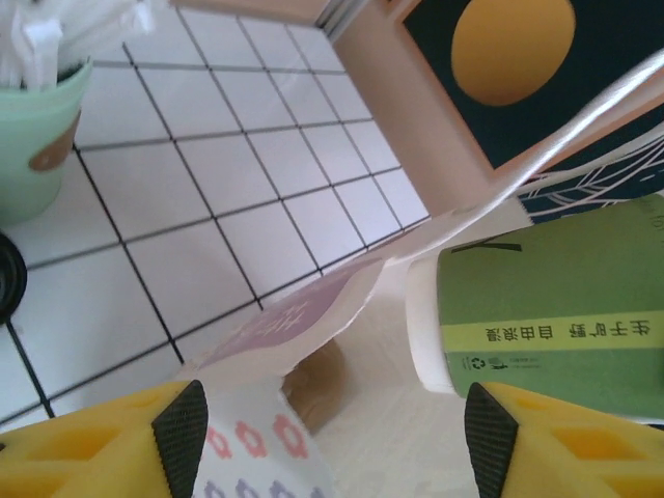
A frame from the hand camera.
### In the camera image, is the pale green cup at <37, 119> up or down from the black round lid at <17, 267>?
Up

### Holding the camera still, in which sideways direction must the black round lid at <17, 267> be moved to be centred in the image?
Right

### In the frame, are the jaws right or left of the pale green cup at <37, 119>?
Right

